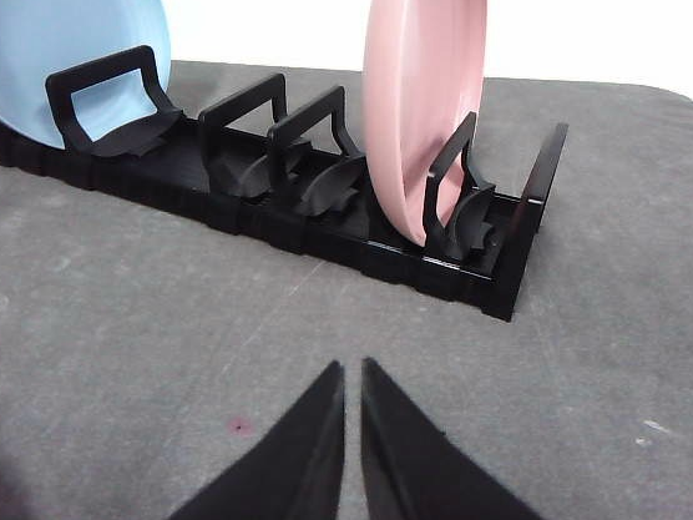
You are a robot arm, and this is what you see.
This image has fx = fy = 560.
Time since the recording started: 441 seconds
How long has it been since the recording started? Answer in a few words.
441 seconds
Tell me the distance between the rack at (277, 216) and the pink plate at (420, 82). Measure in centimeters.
12.0
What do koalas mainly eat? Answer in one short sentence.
Koalas mainly eat eucalyptus leaves.
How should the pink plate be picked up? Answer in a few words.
Grip the rim, lift straight up.
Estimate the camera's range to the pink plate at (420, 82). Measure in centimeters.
33.8
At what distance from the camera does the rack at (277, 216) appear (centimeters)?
35.6
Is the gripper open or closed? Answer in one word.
Closed
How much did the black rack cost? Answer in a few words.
Can't tell from the photo.
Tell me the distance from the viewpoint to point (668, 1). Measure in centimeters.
63.4
